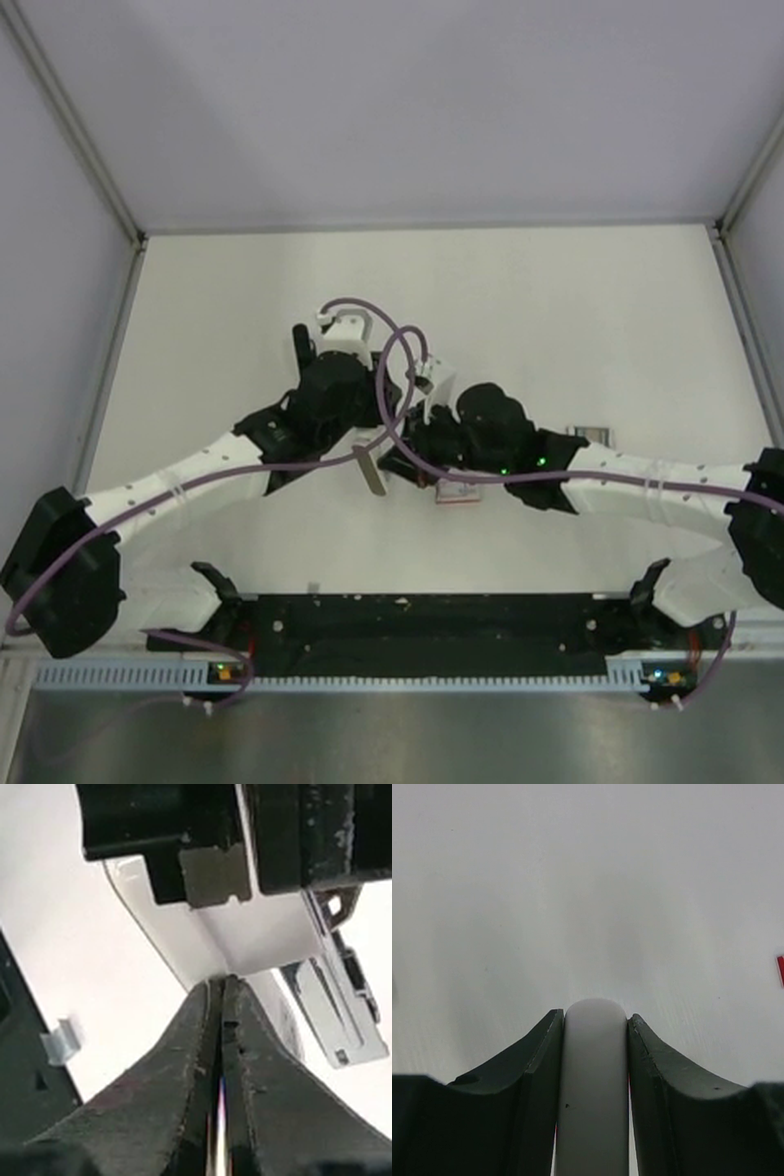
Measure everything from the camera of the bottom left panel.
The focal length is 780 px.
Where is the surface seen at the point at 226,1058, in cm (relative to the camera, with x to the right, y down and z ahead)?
(0.4, 1.0, 10.7)

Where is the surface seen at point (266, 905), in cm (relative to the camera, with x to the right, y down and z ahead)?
(1.2, -1.3, 13.0)

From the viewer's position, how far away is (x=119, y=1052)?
338 millimetres

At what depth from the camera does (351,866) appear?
84mm

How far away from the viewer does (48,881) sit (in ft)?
1.23

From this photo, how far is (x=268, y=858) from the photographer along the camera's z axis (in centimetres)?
7.9

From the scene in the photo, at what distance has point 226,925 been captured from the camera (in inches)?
5.28

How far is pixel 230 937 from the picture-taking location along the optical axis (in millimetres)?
136

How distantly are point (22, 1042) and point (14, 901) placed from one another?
7.0 centimetres

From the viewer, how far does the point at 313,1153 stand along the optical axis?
7.5 centimetres

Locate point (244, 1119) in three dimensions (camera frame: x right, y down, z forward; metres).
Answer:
(0.005, 0.015, 0.086)

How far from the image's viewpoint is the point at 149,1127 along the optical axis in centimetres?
8.4

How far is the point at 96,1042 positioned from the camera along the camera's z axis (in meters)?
0.35

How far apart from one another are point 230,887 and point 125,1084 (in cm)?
3.0
